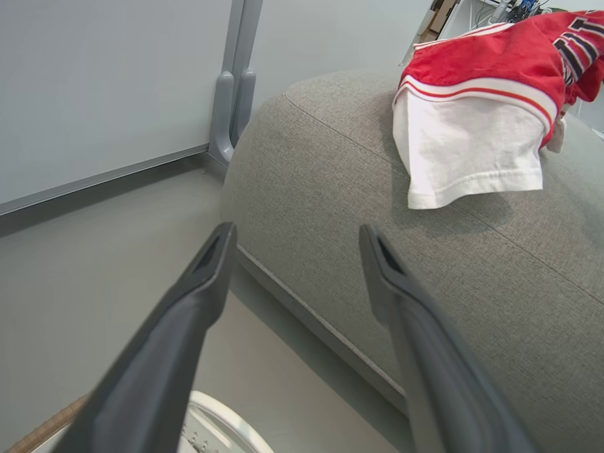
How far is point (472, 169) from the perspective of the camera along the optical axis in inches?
10.01

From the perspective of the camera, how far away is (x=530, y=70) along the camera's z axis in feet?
0.798

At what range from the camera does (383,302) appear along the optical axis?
8.6cm

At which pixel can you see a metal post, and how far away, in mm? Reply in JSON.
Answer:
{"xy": [232, 94], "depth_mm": 633}

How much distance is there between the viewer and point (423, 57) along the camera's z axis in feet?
0.970

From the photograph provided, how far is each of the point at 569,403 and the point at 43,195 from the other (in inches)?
26.52

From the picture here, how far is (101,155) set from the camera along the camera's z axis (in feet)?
1.565

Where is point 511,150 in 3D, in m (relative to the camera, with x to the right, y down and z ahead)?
(0.164, -0.060, 0.243)

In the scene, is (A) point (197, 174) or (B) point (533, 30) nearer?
(B) point (533, 30)

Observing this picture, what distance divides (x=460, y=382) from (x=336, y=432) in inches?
17.07

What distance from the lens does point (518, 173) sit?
24.5 centimetres

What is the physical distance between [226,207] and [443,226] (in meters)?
0.278

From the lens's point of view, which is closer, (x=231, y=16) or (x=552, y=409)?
(x=552, y=409)

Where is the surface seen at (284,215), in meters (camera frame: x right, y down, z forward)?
(-0.020, -0.013, 0.361)

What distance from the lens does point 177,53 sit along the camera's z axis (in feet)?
1.555

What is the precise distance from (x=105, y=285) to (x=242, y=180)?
0.882 ft

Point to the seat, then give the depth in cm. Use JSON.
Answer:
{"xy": [514, 283], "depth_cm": 26.8}

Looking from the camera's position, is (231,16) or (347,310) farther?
(231,16)

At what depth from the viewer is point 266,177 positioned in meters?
0.361
